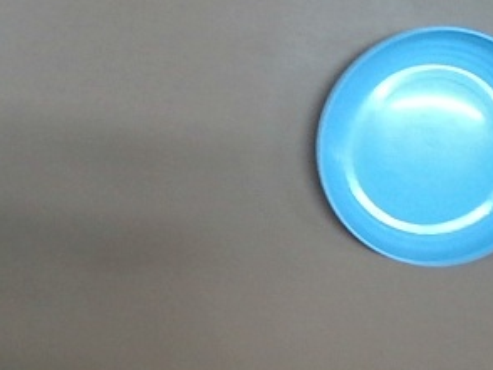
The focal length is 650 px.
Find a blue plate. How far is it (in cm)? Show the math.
Position in the image: (438, 129)
Opposite edges: (439, 29), (439, 265)
Size in the image = 265 - 29 = 236 px
True size: about 19.5 cm
Distance from the camera = focal length * true size / size in the image = 650 * 19.5 / 236 = 53.7 cm
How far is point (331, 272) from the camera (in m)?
0.576
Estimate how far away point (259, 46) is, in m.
0.549
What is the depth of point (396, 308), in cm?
57.9
